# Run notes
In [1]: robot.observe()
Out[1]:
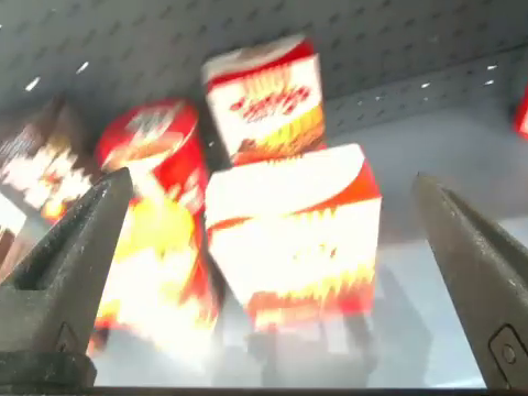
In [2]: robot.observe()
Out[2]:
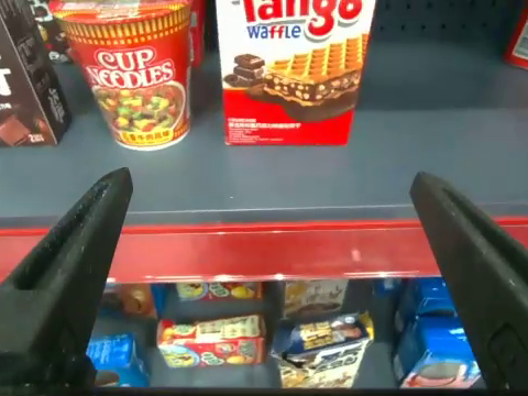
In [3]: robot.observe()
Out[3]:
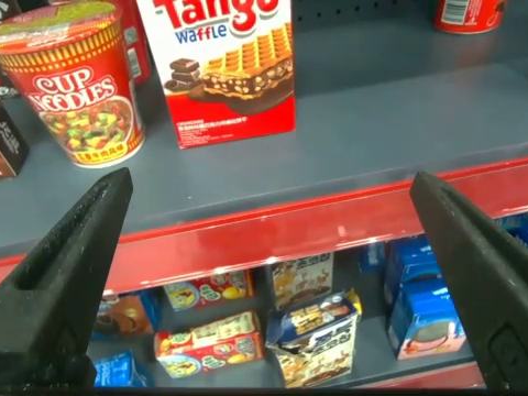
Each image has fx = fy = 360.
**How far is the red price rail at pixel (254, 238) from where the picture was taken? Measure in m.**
0.245

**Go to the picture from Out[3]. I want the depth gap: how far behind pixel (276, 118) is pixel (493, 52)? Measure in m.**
0.093

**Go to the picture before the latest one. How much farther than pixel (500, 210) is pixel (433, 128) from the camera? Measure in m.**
0.063

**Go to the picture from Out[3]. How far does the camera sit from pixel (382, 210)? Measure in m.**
0.255

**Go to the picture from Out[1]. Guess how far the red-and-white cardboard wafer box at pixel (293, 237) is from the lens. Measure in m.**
0.213

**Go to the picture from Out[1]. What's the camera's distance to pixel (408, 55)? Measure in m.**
0.386

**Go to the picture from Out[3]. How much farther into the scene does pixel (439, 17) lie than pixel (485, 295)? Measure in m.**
0.335

